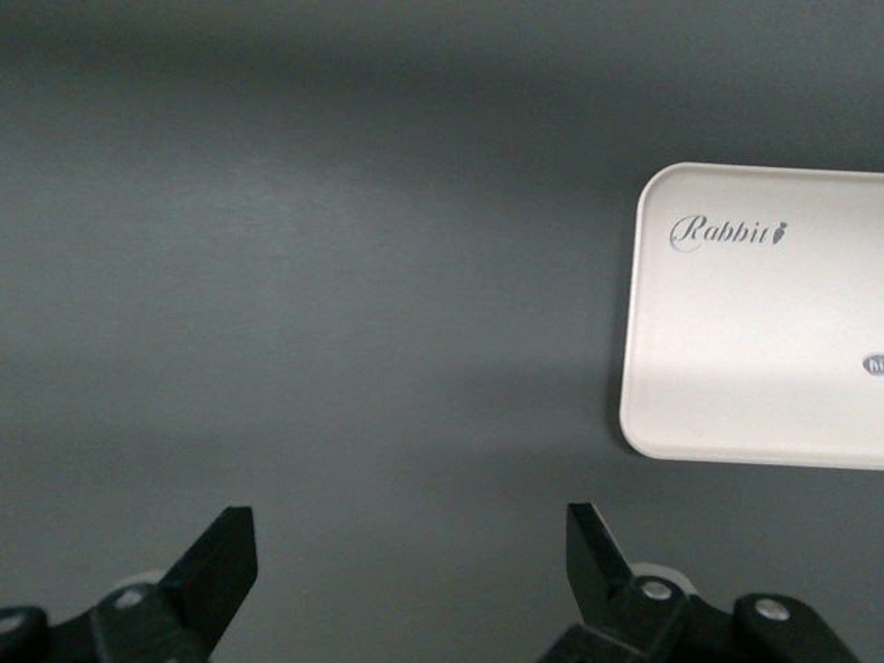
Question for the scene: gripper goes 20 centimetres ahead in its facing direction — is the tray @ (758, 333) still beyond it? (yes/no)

Yes

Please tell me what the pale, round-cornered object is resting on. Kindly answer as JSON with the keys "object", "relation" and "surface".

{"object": "pale round-cornered object", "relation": "on", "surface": "grey surface"}

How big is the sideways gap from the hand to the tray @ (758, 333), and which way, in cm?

25.2 centimetres right

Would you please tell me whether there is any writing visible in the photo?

Yes, there is.

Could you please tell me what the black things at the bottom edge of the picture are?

They are the two fingers of a gripper.

